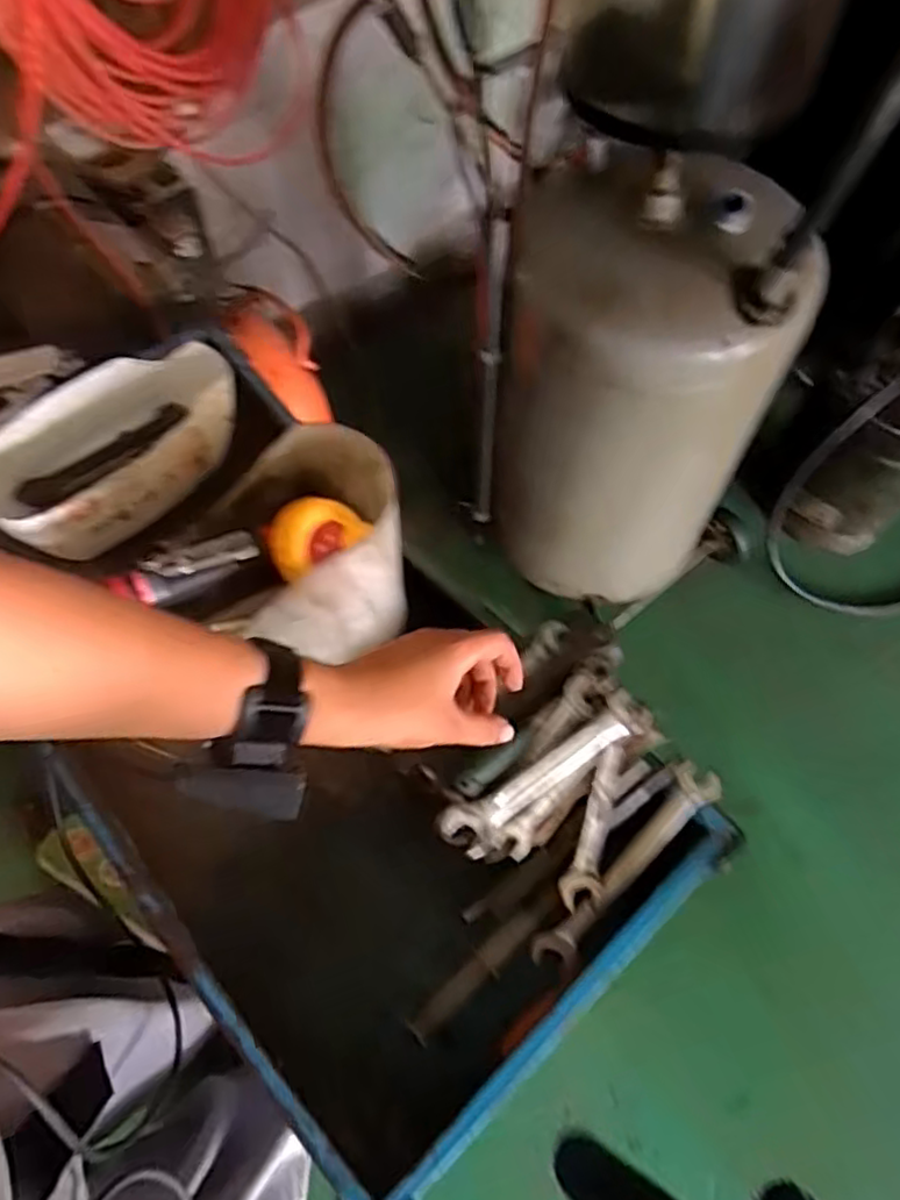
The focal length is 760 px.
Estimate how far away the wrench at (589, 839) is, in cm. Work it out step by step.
Edge pixels: (604, 750), (574, 913)
Real span parallel to the image plane ≈ 12.4 cm
Span in the image = √((604 − 574)² + (913 − 750)²) = 166 px
Distance from the camera = focal length × real span ÷ span in the image = 760 × 12.4 ÷ 166 = 56.8 cm
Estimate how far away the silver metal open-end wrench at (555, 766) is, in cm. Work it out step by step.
Edge pixels: (450, 843), (643, 714)
Real span parallel to the image plane ≈ 17.1 cm
Span in the image = √((643 − 450)² + (843 − 714)²) = 232 px
Distance from the camera = focal length × real span ÷ span in the image = 760 × 17.1 ÷ 232 = 56.0 cm
